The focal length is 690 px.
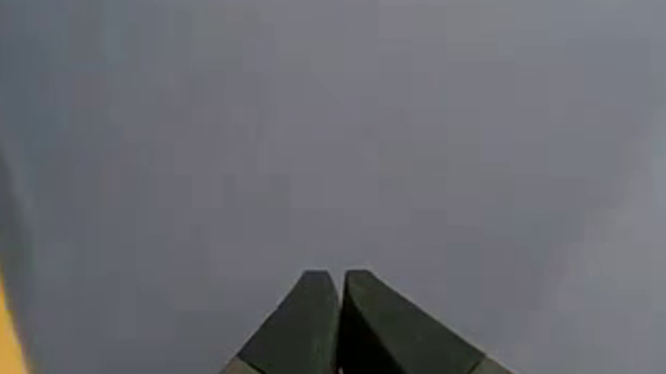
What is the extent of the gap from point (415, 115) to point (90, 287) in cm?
7.1

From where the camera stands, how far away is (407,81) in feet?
0.46

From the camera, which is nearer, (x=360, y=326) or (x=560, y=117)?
(x=360, y=326)

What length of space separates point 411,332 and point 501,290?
47mm

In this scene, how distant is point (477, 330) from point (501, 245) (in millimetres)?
16

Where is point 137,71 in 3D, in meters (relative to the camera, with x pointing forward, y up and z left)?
(0.145, 0.025, 0.042)

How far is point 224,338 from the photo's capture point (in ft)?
0.41

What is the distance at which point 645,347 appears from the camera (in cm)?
11.9

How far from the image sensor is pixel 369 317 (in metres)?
0.09

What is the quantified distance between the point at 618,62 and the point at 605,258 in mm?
40

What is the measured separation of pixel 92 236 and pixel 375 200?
0.182 feet

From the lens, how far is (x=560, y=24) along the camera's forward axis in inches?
5.60

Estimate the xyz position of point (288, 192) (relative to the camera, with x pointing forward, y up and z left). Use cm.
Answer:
(13.3, -0.1, 0.9)

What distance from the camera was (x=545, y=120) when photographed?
135 millimetres

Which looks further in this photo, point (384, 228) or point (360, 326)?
point (384, 228)

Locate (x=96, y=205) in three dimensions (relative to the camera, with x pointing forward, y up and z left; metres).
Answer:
(0.135, -0.004, 0.047)

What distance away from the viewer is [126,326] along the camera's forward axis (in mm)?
126

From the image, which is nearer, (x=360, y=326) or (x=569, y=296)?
(x=360, y=326)

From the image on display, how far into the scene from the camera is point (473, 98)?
0.451 ft

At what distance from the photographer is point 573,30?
14.1 centimetres

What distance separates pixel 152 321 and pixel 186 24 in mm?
65
